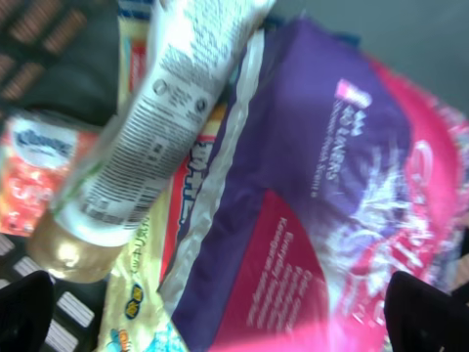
(1) If a marble started at the cream tube seen at column 100, row 191 and rolled straight toward the left edge of the photo, would it cross the photo's centre line?
Solution: no
(2) Which direction, left or right, would a camera pan that heads toward the cream tube seen at column 100, row 191?
Solution: left
